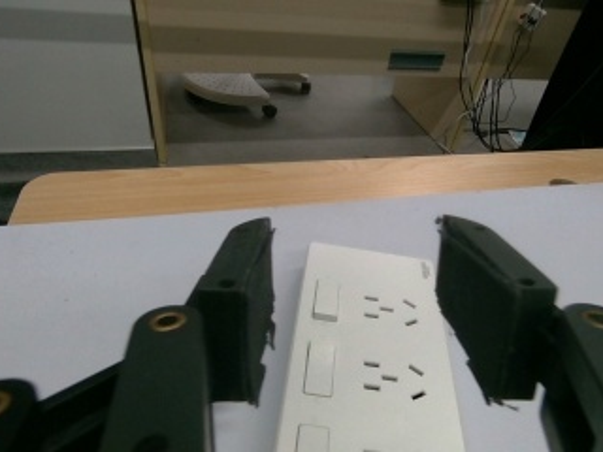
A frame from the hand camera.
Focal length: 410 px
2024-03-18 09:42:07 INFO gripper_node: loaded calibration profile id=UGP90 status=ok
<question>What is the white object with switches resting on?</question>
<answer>It is resting on the pale surface of the table.</answer>
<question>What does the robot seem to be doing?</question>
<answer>The gripper seems to be lining up its open jaws to grasp the white power strip.</answer>
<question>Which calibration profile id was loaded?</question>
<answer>The loaded calibration profile id was UGP90.</answer>
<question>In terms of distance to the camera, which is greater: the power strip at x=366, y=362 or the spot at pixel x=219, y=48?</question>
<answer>the spot at pixel x=219, y=48</answer>
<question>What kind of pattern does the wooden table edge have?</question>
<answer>Grain</answer>
